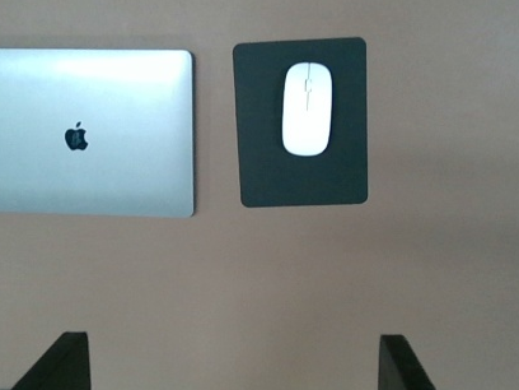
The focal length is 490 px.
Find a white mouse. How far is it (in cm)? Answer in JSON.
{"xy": [307, 88], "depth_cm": 60.0}
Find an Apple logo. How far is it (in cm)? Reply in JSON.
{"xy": [75, 137], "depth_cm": 62.8}
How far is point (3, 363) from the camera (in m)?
0.70
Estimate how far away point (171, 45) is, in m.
0.61
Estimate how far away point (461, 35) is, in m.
0.60
